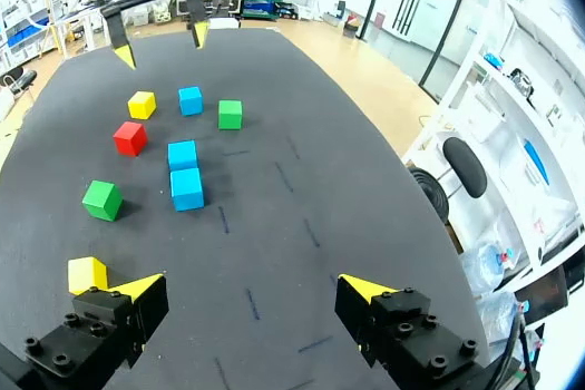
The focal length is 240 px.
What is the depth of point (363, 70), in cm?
230.0
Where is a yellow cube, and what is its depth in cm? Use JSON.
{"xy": [143, 104], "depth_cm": 28.6}
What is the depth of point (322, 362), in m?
0.168
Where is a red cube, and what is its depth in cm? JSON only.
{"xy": [130, 137], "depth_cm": 24.7}
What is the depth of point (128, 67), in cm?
40.0
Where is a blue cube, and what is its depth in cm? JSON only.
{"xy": [187, 192], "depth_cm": 21.6}
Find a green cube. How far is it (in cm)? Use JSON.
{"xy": [103, 197], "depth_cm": 19.8}
